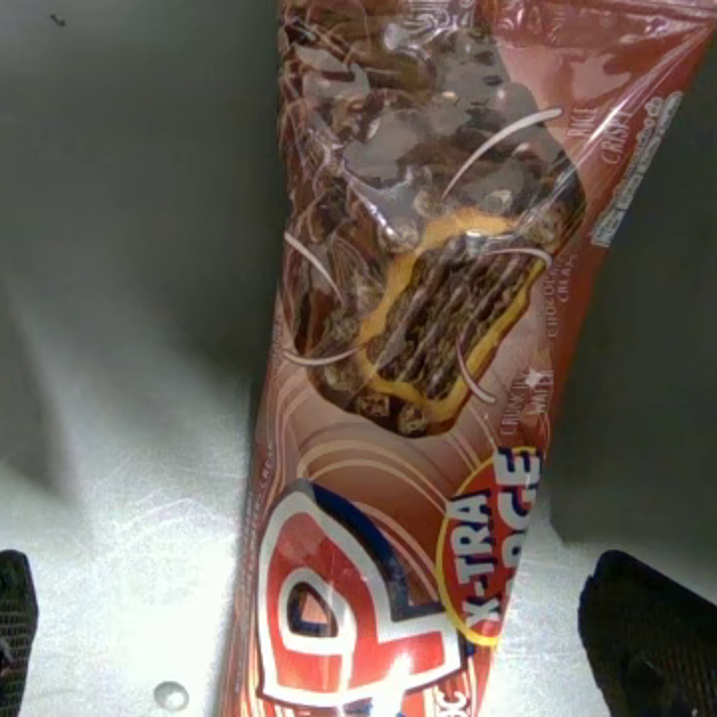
How far is the chocolate bar @ (419, 341) displaced sideways from the gripper fingers?
Answer: 1.5cm right
